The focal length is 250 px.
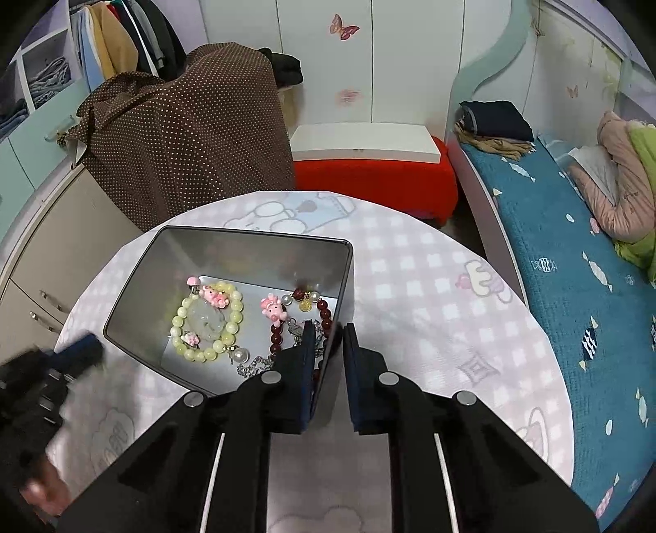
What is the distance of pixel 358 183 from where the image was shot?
98.7 cm

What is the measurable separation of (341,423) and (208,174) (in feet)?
1.83

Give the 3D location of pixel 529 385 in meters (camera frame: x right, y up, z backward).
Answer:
(0.148, -0.087, -0.125)

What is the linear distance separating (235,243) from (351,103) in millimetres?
1151

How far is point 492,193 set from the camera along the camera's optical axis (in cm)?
67.8

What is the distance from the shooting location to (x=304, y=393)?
7.4 centimetres

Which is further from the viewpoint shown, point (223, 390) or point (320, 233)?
point (320, 233)

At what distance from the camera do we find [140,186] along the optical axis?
57.8cm

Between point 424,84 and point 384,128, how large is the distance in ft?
1.01

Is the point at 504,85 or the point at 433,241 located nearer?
the point at 433,241

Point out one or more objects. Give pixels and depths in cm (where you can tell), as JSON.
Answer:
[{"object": "grey metal box", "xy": [230, 246], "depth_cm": 16.0}, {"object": "white board", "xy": [366, 142], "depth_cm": 93.6}, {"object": "blue cover", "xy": [574, 267]}, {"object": "pink checked cloth", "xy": [431, 295], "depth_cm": 18.1}, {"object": "pale green bead bracelet", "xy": [205, 324]}, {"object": "dark red bead bracelet", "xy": [324, 312]}]

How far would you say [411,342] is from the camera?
162mm

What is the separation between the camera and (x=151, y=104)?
36.5 centimetres

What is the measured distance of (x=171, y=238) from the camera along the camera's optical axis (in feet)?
0.53

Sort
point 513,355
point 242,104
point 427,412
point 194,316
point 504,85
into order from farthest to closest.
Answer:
point 504,85 → point 242,104 → point 194,316 → point 513,355 → point 427,412

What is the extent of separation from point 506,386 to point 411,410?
0.428 ft

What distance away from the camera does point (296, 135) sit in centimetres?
103.3

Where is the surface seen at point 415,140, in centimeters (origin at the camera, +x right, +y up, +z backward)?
(37.4, 53.7, -93.0)
